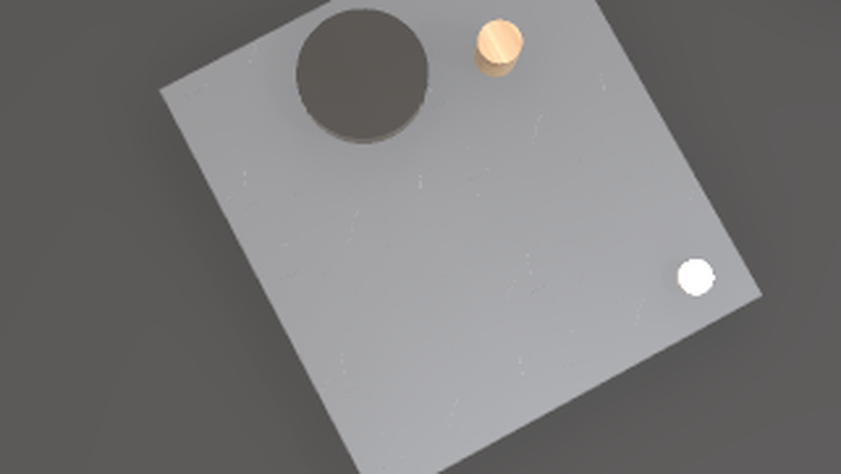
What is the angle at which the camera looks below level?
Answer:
84°
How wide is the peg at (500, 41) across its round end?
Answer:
16 mm
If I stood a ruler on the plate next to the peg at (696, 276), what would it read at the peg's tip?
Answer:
6 mm
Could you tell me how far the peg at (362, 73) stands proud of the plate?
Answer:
12 mm
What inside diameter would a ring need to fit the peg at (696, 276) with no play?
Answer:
13 mm
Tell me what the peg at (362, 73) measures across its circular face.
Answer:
48 mm
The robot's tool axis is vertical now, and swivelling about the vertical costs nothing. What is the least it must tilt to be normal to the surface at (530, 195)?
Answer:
0°
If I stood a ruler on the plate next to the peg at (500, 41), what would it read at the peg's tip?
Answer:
24 mm
